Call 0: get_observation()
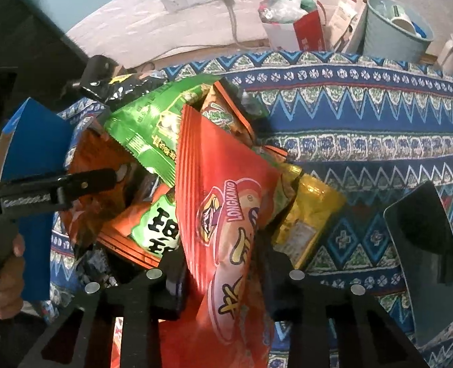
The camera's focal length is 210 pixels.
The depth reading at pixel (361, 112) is 17 cm.
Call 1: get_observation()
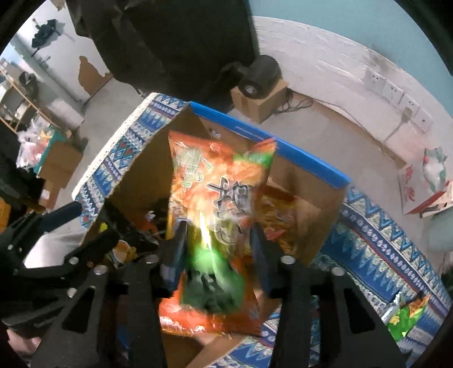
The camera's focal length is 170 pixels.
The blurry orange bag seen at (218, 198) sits 11 cm from the camera.
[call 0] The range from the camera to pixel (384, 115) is 16 cm.
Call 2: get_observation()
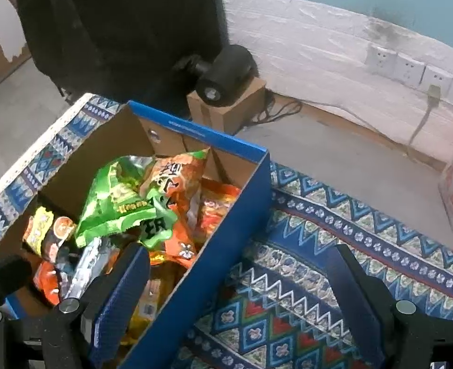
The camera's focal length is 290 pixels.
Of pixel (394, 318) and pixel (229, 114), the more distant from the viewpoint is pixel (229, 114).
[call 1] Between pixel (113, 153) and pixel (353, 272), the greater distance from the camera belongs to pixel (113, 153).
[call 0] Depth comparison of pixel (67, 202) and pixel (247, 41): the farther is pixel (247, 41).
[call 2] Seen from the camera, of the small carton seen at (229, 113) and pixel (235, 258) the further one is the small carton seen at (229, 113).
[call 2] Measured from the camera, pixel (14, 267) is 11 cm away.
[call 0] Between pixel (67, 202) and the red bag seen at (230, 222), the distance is 10 cm.
